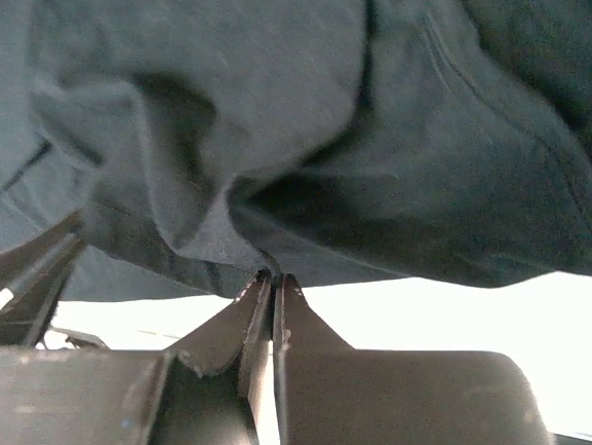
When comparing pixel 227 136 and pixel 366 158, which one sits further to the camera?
pixel 227 136

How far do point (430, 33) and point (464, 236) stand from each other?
7.2cm

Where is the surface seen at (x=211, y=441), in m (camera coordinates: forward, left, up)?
(0.049, 0.010, -0.027)

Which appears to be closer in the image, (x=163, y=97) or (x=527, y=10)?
(x=527, y=10)

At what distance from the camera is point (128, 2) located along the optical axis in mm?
173

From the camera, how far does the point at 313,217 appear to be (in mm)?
175

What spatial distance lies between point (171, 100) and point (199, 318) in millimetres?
213

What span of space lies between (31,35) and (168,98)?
98mm

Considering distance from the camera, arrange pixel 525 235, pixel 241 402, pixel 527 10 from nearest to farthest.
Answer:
pixel 241 402
pixel 527 10
pixel 525 235

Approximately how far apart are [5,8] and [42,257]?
0.435ft

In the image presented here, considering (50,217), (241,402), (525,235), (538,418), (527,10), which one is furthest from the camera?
(50,217)

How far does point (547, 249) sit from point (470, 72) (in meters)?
0.07

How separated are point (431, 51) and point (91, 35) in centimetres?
16.2

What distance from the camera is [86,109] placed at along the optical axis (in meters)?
0.23

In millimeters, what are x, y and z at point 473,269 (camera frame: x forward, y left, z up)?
(153, -68, -18)

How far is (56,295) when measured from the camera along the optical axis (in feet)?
0.64

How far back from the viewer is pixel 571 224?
0.13m

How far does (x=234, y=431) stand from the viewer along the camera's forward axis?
0.06 m

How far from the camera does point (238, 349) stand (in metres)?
0.07

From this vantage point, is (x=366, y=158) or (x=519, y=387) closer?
(x=519, y=387)

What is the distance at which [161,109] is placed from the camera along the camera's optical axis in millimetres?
184

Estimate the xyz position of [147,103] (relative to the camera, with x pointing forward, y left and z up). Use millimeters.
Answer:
(184, 68, 54)

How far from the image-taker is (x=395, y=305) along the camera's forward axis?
214mm
